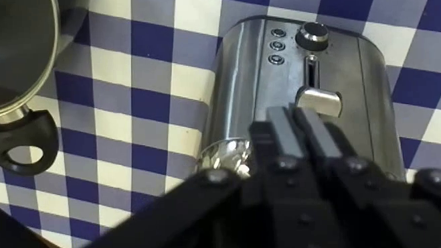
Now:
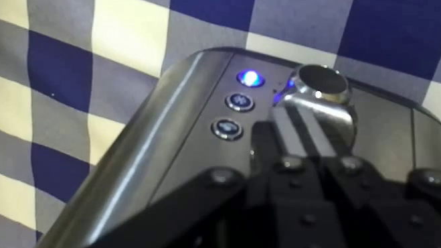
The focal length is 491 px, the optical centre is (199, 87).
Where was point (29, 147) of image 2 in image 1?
[129, 90]
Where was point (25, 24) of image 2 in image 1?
[128, 16]
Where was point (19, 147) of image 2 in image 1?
[122, 92]
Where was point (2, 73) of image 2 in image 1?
[111, 47]
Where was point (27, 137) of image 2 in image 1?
[128, 84]
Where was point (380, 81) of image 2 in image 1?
[341, 25]
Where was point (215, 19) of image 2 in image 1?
[249, 2]
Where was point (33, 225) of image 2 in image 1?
[130, 140]
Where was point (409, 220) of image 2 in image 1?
on the gripper
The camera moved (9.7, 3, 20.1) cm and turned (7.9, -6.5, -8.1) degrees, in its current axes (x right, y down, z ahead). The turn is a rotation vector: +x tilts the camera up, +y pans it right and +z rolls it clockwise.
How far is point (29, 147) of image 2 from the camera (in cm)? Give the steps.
Match in image 1: (129, 90)
Lens distortion: small
Without the rotation = (129, 90) rotated by (-7.9, 6.5, 8.1) degrees = (180, 152)
Shift in x = 180 - 29 = 151 px
Pixels from centre = 180 - 199 = -19 px
Depth = (focal length * move right - pixels from centre * move ahead) / shift = (491 * 9.7 - (-19) * 20.1) / 151 = (4762.7 - (-381.9)) / 151 = 5144.6 / 151 = 34.1 cm
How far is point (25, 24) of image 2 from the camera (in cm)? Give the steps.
Match in image 1: (128, 16)
Lens distortion: small
Without the rotation = (128, 16) rotated by (-7.9, 6.5, 8.1) degrees = (190, 79)
Shift in x = 190 - 25 = 165 px
Pixels from centre = 190 - 199 = -9 px
Depth = (focal length * move right - pixels from centre * move ahead) / shift = (491 * 9.7 - (-9) * 20.1) / 165 = (4762.7 - (-180.9)) / 165 = 4943.6 / 165 = 30.0 cm
